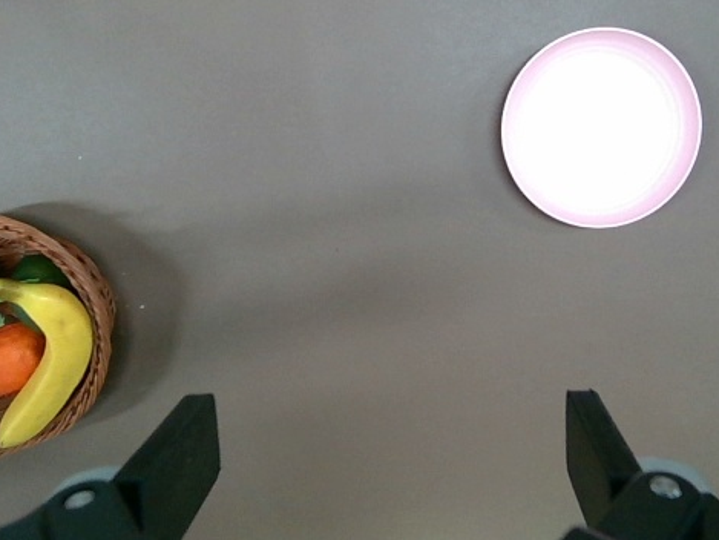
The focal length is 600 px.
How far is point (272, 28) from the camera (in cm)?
60.0
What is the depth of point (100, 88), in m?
0.612
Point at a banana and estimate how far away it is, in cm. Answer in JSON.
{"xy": [57, 313], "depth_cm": 52.8}
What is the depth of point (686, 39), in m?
0.590
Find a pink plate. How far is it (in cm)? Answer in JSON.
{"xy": [603, 108], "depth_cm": 59.2}
